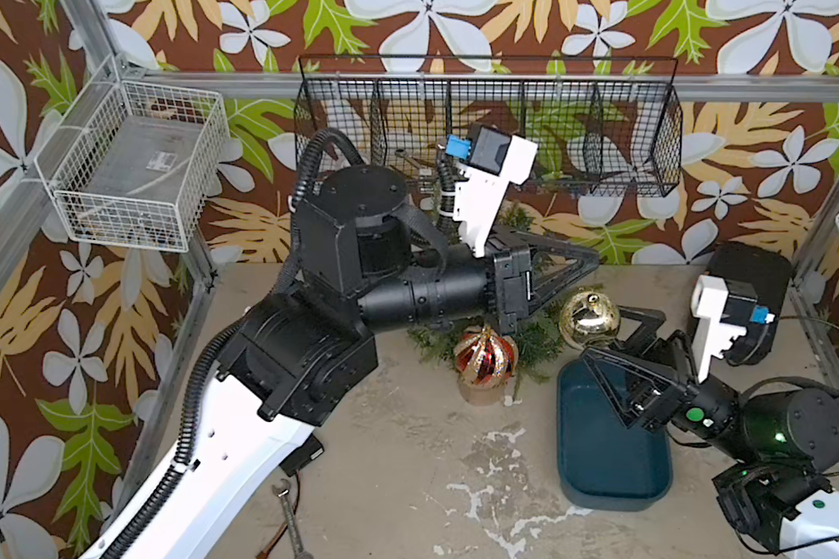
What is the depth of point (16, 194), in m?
0.737
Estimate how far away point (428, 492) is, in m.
0.945
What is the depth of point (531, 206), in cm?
115.8
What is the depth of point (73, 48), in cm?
86.6
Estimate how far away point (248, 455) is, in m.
0.397
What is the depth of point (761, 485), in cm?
58.3
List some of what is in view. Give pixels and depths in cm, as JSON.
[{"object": "white wire basket", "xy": [138, 164], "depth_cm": 87.4}, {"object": "silver wrench", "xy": [281, 487], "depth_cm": 93.9}]
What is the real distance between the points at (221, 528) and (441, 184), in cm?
28.3
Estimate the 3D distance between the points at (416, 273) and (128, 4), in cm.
75.0
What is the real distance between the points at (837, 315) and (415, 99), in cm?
86.4
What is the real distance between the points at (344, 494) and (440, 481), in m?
0.146
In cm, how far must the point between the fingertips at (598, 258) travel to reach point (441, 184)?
14.2
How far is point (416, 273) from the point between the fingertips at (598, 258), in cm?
15.2
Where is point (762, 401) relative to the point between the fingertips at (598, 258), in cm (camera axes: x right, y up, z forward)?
15.3, -12.0, 4.4
